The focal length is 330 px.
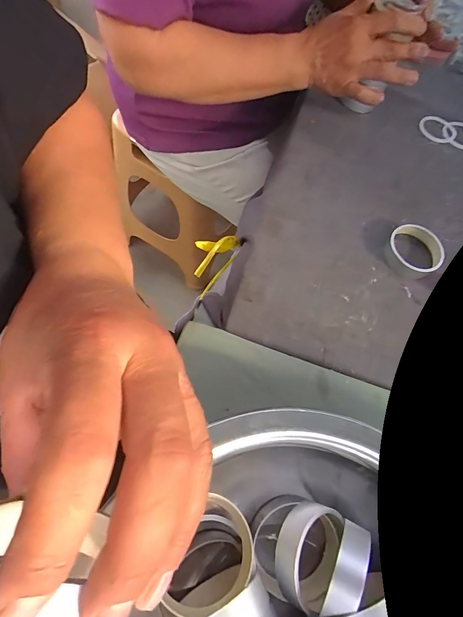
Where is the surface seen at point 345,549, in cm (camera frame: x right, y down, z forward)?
(7.9, 16.7, 22.5)

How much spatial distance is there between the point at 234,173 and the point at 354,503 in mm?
517

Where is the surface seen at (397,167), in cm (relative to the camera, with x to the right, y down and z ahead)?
(21.9, -18.6, 43.0)

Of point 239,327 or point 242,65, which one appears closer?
point 239,327

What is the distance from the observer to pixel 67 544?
0.087m

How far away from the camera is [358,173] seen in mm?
428

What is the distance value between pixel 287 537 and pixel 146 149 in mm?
655

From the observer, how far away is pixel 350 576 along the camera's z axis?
21.7 centimetres

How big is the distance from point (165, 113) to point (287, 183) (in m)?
0.283

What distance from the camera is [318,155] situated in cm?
42.3

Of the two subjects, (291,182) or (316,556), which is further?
(291,182)

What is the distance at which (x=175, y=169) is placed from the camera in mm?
631

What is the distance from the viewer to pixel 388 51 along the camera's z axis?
38.3 cm

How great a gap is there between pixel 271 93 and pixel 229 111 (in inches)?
3.90

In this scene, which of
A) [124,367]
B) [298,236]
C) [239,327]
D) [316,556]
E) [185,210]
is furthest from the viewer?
[185,210]

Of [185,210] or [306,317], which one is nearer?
[306,317]

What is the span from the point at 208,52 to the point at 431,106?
33.7cm

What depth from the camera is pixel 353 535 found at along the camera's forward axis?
0.758 feet

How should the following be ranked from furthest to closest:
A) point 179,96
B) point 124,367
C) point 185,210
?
point 185,210
point 179,96
point 124,367

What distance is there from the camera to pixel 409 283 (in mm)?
368

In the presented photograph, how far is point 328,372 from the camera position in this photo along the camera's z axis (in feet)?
1.064

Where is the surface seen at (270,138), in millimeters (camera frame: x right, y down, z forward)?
(74, -322, 616)

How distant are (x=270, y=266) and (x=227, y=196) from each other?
292 millimetres
